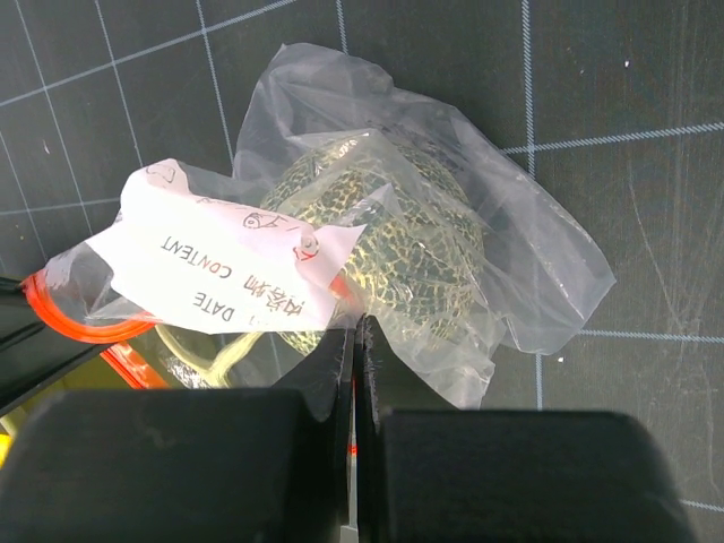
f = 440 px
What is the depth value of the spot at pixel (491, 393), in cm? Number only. 30.0
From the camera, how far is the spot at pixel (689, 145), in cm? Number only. 20.9
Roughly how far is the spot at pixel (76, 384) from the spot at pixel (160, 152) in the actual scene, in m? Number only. 0.190
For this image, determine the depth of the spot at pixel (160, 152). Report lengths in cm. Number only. 36.7
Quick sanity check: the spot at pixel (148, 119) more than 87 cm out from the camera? no
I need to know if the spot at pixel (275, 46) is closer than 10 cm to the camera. no
